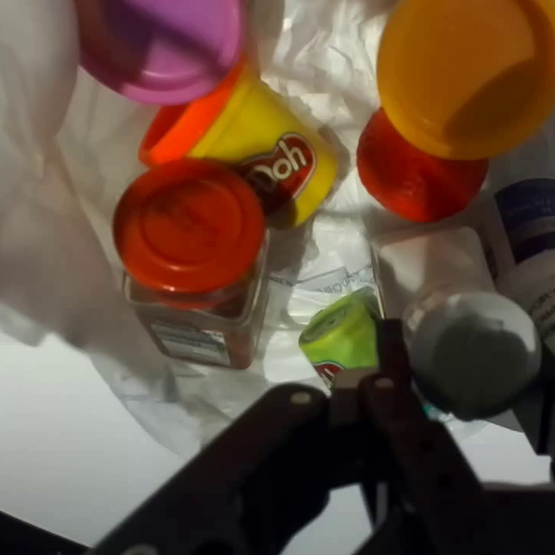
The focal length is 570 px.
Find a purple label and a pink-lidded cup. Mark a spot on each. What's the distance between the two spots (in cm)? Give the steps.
Purple label: at (539, 212), depth ≈ 19.2 cm
Pink-lidded cup: at (164, 53), depth ≈ 15.0 cm
Difference across the image ≈ 11.9 cm
Depth difference = 19.2 - 15.0 = 4.2 cm
Total distance = √(difference across the image² + depth difference²) = √(11.9² + 4.2²) = 12.6 cm
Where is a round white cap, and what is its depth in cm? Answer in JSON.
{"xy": [478, 340], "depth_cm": 13.6}
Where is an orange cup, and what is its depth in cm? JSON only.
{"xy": [473, 73], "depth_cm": 14.9}
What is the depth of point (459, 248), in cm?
17.8
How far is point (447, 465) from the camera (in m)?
0.092
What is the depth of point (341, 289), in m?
0.248
